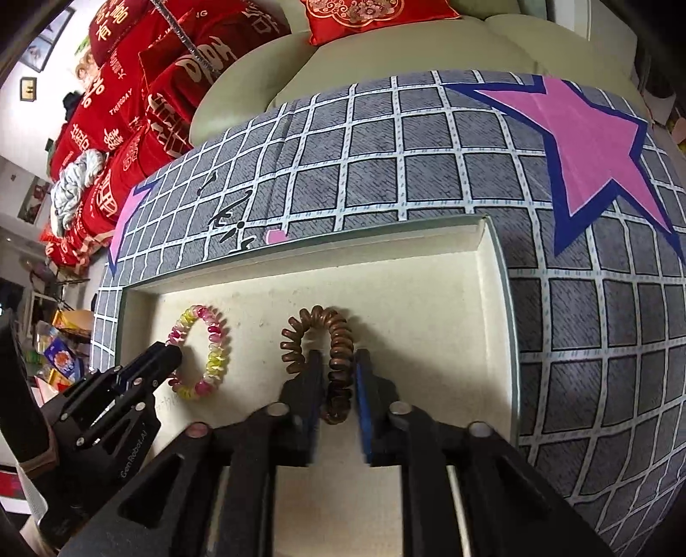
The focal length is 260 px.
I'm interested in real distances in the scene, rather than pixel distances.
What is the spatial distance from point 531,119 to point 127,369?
1.137ft

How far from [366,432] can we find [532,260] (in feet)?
0.386

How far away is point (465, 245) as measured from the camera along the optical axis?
116 mm

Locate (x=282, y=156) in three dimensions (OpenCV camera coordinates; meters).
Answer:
(-0.044, -0.112, 0.193)

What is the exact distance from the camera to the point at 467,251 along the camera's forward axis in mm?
121

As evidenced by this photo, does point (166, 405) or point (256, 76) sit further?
point (256, 76)

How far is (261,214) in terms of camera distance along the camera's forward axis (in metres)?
0.185

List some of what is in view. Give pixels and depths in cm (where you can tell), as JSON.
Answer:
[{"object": "bead bracelet", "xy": [214, 355]}, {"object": "brown spiral coil bracelet", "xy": [338, 338]}, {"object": "tray", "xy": [501, 266], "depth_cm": 8.7}]

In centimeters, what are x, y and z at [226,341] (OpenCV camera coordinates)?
(-7.3, 3.3, 16.3)

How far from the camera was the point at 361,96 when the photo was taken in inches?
7.17

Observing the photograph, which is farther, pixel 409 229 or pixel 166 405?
pixel 166 405

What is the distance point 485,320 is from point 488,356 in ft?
0.056

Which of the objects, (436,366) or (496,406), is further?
(436,366)

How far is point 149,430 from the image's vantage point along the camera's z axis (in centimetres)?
10.0

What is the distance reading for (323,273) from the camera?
0.149m

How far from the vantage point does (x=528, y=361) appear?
3.95 inches

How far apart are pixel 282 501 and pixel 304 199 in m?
0.200

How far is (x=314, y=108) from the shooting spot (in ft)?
0.658
